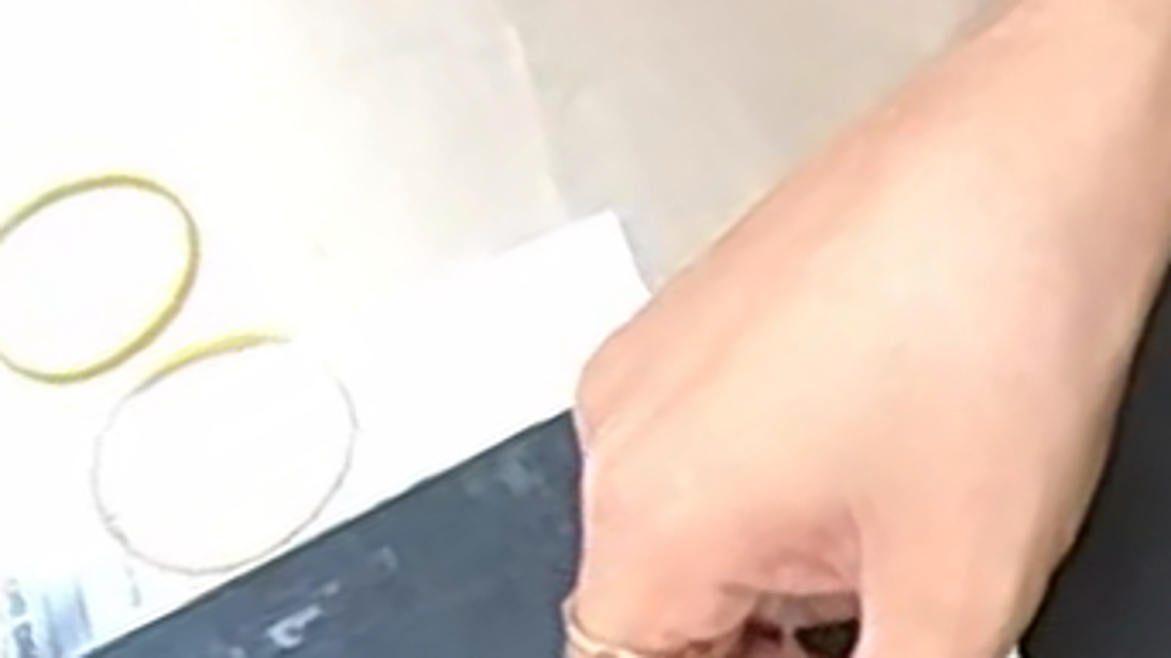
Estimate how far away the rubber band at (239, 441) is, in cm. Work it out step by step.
Edges: (88, 457), (356, 457)
Actual size: about 4.9 cm
Apparent size = 356 - 88 = 268 px
Focal length: about 2200 px
Depth = focal length * actual size / apparent size = 2200 * 4.9 / 268 = 40.2 cm
